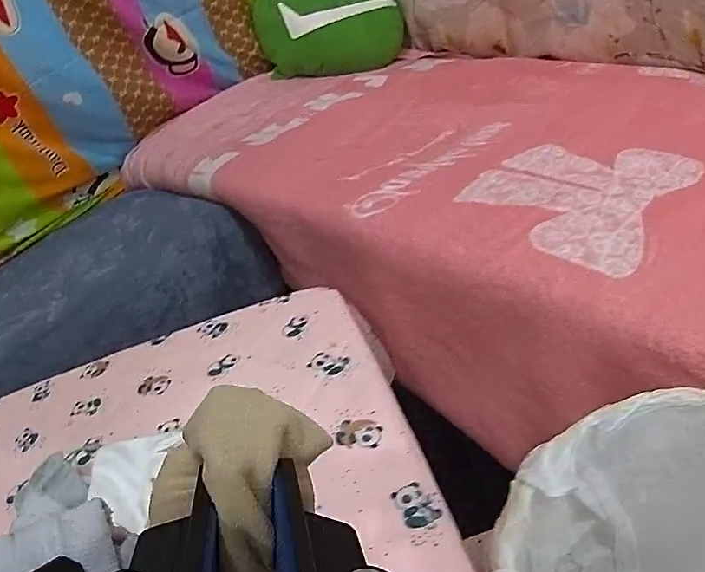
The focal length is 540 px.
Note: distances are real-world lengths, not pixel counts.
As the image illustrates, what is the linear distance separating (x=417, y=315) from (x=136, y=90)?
0.815 meters

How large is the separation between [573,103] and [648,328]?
0.492 metres

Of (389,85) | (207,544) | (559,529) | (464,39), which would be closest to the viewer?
(207,544)

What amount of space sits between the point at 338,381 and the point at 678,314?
0.924ft

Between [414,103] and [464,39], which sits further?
[464,39]

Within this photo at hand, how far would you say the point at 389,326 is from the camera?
625 mm

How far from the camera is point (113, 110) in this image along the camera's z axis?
995mm

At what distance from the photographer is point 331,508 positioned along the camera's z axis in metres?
0.333

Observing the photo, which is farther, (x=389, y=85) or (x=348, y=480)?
(x=389, y=85)

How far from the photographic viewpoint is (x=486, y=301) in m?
0.474

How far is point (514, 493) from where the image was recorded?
29.7 cm

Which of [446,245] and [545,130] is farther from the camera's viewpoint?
[545,130]

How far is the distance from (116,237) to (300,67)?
622mm

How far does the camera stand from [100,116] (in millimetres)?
979

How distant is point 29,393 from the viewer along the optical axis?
0.520 metres

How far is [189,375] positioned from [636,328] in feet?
1.285

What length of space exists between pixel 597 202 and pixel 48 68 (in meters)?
0.952

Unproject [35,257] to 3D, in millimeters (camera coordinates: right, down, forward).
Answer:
(-605, -70, 913)

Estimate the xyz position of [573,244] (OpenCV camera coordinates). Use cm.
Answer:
(19.5, -4.0, 44.4)

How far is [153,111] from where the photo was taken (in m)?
1.067

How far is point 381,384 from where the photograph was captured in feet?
1.404

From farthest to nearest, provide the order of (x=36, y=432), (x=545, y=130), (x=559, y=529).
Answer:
1. (x=545, y=130)
2. (x=36, y=432)
3. (x=559, y=529)

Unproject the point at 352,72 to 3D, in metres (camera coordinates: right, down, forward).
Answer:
(0.016, -0.497, 1.187)
